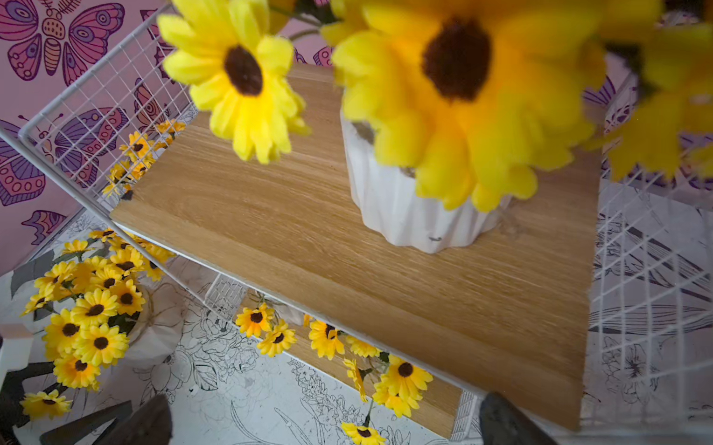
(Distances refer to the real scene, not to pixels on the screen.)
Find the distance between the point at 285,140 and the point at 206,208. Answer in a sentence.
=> The distance separating the point at 285,140 and the point at 206,208 is roughly 0.143 m.
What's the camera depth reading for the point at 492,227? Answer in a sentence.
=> The z-distance from the camera to the point at 492,227 is 0.179 m.
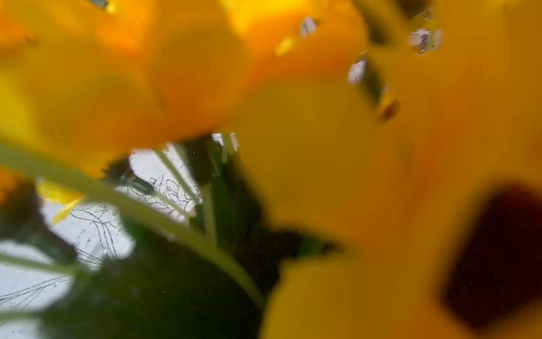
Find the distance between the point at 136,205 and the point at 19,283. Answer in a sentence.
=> The distance separating the point at 136,205 and the point at 19,283 is roughly 0.232 m.
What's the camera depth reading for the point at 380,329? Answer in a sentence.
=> The z-distance from the camera to the point at 380,329 is 0.031 m.
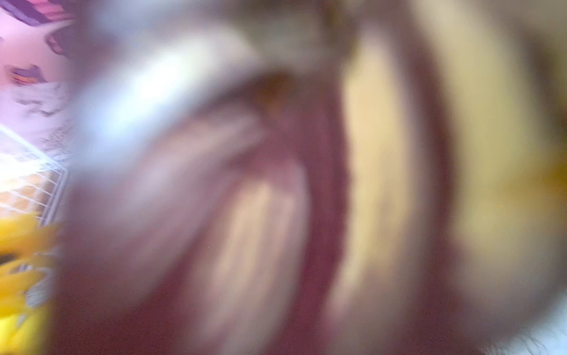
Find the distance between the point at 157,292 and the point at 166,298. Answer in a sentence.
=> The distance separating the point at 157,292 and the point at 166,298 is roughly 0.004 m.
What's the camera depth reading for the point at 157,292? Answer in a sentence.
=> The z-distance from the camera to the point at 157,292 is 0.083 m.
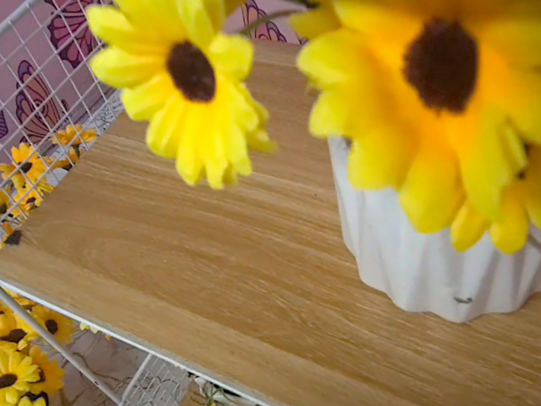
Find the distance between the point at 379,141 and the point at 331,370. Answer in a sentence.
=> The distance separating the point at 379,141 and the point at 331,370 is roughly 0.115 m.
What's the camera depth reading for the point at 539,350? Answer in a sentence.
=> The z-distance from the camera to the point at 539,350 is 0.169 m.
